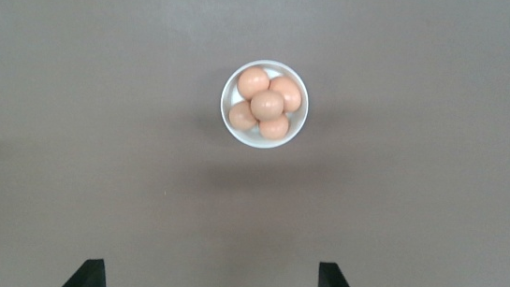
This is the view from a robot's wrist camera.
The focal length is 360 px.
> If a wipe transition reveals the image starting from the right edge, is the gripper revealed after or before the orange-brown egg near (x=267, y=103)?
after
> Which way, right or left, should a helper shove the orange-brown egg near (x=267, y=103), as seen by the camera, so the gap between it and the gripper grows?
right
